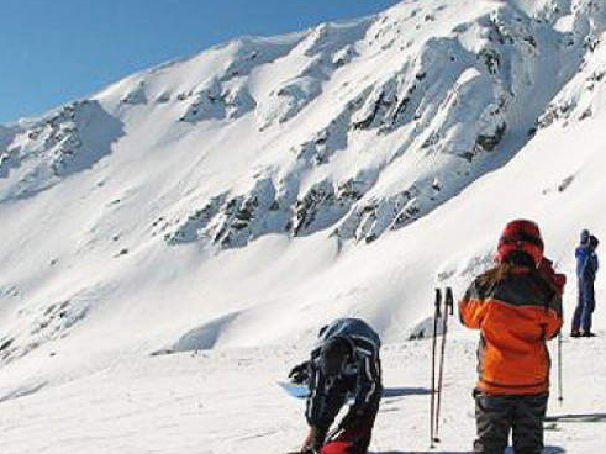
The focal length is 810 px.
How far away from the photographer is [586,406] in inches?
369

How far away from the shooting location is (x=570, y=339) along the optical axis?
48.8 feet

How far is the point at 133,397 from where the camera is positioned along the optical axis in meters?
12.6

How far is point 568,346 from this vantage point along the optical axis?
13953 mm

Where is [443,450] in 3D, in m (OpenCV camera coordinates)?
(1.35, 2.16, 7.67)

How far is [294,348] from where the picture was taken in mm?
17423

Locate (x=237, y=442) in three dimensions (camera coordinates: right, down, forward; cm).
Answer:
(-68, 228, 872)

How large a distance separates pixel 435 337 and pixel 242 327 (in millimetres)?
66845

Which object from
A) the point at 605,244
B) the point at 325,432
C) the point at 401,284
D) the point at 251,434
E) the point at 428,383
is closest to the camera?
the point at 325,432

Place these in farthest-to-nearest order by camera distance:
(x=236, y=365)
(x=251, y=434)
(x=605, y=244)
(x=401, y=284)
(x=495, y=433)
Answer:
1. (x=401, y=284)
2. (x=605, y=244)
3. (x=236, y=365)
4. (x=251, y=434)
5. (x=495, y=433)

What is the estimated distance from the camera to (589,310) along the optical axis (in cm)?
1530

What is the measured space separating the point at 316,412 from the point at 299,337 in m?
55.6

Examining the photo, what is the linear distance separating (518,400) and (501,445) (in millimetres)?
288

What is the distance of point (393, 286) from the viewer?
226ft

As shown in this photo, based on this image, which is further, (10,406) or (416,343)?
(416,343)

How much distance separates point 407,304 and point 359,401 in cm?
5890

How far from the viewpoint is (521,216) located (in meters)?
65.3

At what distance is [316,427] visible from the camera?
7.40 m

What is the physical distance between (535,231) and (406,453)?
146 inches

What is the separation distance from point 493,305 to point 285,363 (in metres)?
11.0

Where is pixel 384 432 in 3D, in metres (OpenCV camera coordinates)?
(0.88, 2.23, 8.74)

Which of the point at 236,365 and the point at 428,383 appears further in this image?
the point at 236,365

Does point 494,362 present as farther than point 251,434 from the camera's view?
No
